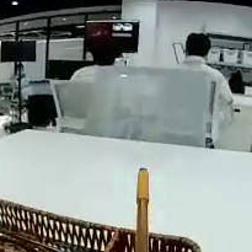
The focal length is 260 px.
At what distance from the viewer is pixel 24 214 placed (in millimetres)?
321

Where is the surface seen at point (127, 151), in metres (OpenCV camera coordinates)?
(0.004, 0.080, 0.803)

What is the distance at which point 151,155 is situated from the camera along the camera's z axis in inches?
30.67

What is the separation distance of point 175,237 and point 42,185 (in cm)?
35.2

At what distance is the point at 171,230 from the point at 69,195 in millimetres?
214

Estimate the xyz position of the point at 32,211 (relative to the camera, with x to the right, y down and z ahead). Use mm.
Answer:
(-126, 113, 316)

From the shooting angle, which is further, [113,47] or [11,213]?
[113,47]

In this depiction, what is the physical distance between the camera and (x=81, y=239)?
0.975 ft

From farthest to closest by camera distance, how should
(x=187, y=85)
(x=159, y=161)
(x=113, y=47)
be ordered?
(x=113, y=47), (x=187, y=85), (x=159, y=161)

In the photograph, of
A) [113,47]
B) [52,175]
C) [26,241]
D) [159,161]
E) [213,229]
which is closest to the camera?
[26,241]

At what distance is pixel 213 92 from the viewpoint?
86.7 centimetres

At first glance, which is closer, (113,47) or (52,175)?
(52,175)

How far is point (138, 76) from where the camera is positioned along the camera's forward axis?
965mm

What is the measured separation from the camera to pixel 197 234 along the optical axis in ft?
1.22

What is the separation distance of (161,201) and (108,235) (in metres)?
0.22

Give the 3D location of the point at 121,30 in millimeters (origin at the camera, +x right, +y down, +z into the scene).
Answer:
(-61, -1080, 2773)

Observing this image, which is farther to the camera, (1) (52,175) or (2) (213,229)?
(1) (52,175)

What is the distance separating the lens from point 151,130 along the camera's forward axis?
0.94m

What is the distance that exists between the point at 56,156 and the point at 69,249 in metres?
0.45

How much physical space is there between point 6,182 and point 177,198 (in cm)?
37.3

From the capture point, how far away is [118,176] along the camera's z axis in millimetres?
596

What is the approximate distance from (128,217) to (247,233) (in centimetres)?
20.5

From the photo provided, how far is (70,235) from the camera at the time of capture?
0.30 meters
